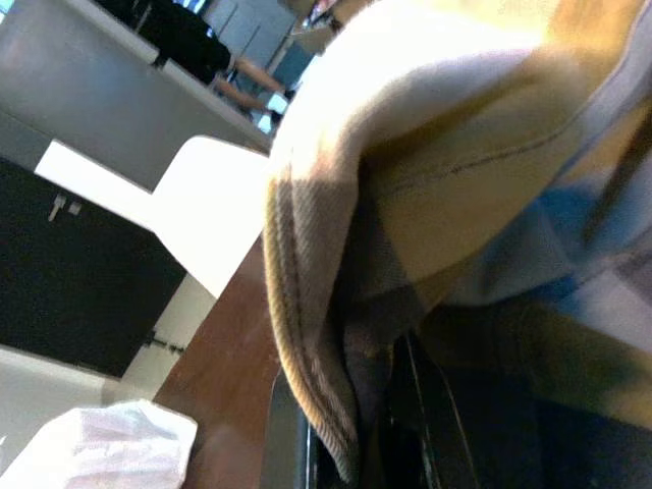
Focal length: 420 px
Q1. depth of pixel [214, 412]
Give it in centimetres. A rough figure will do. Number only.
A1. 43

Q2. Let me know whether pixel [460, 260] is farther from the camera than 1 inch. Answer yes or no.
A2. Yes.

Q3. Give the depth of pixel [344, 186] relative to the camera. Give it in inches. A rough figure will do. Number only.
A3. 2

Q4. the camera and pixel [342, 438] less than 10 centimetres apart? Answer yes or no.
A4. Yes.

